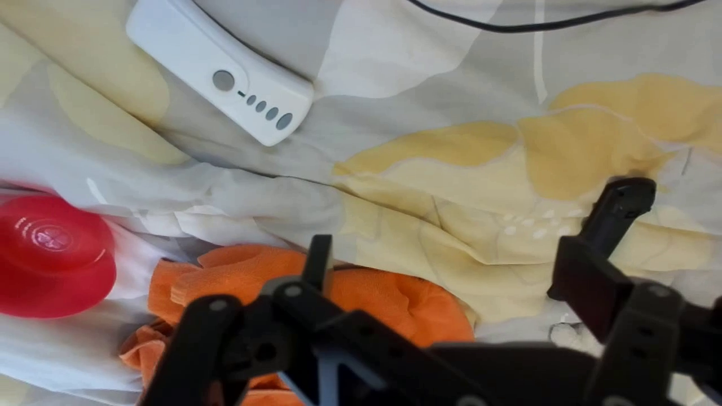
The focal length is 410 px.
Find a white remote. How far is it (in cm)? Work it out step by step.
Location: (186, 53)
Edges: (198, 92), (235, 38)
Apparent span = √((235 − 198)² + (92 − 38)²) = 65 px
Physical span ≈ 4.7 cm
Distance from the camera = focal length × physical span ÷ apparent span = 410 × 4.7 ÷ 65 = 29.6 cm
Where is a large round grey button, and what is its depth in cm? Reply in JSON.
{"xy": [223, 80], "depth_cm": 29.1}
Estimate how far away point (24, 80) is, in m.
0.27
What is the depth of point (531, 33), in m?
0.29
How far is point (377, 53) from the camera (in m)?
0.29
